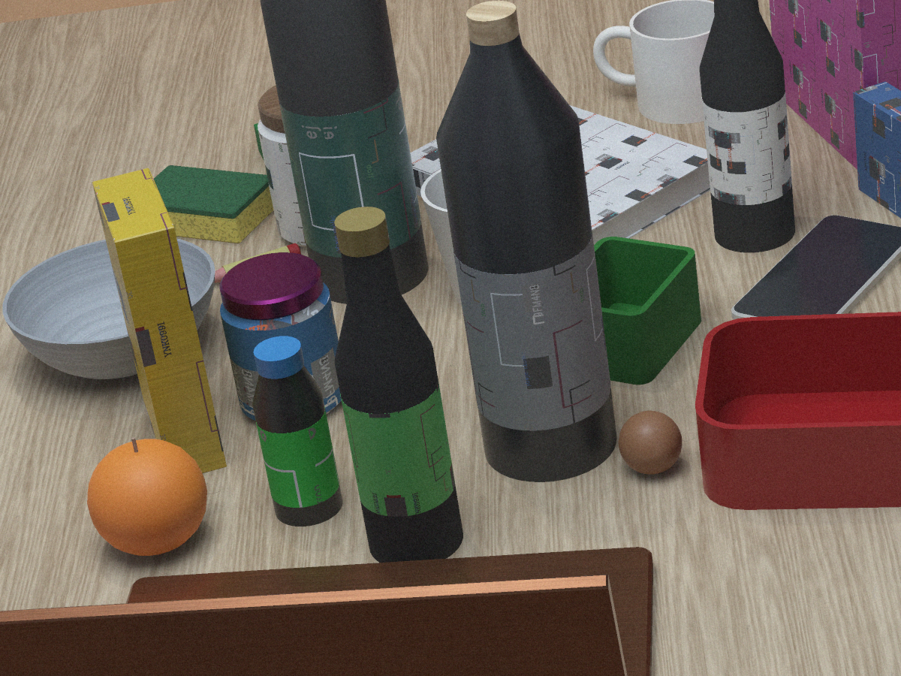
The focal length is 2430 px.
Checking the bin near 659,318 against the sponge near 214,202, the farther from the camera turns out to be the sponge.
Along the camera's viewing axis, the ball near 650,442 is 1.53 m out.
Between point 99,638 and point 233,260, the one that lies farther from the camera is point 233,260.
Of point 675,187 and the box near 159,315, the one farther from the camera is point 675,187.
In camera coordinates, point 757,344 has a depth of 1.60 m.
The bin near 659,318 and the box near 159,315 sit about 0.34 m from each other.
Point 900,118 is at a depth of 1.76 m.
